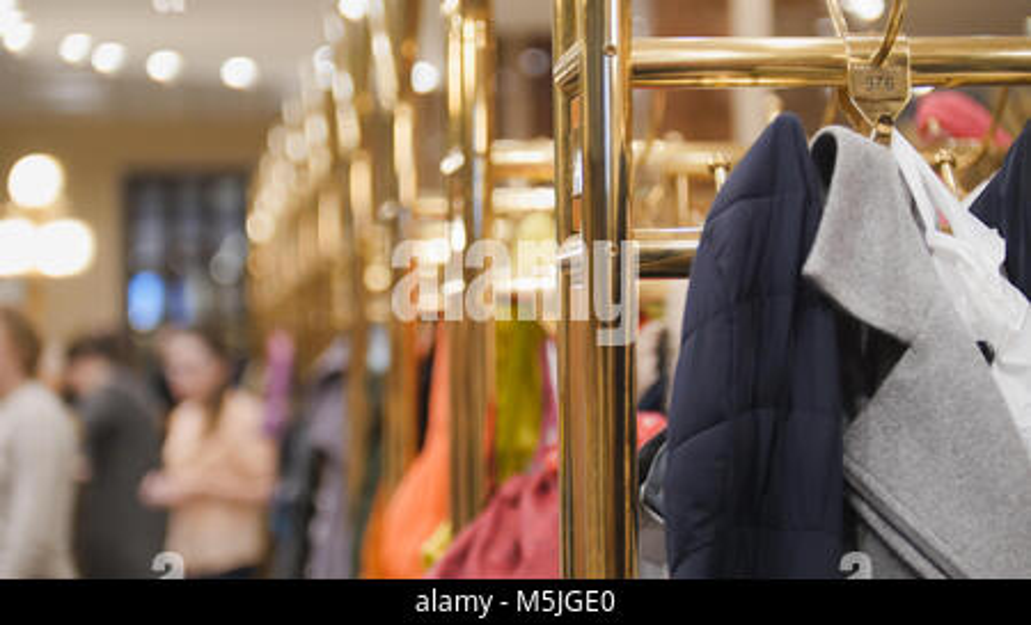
By my estimate, the hanging garment seen at 757,381 is 1.85 m from the camera.
The numbered brass tag is at a depth of 1.97 m.
In camera coordinates, the pink garment seen at 521,525 has a depth of 2.49 m.
Measured in 3D, the distance from the hanging garment seen at 757,381 to the numbered brass tag seen at 878,81 is 0.35 m.
In this image, the depth of the point at 782,486 is roughly 1.85 m.
The point at 871,294 sits 1.85 m from the camera.
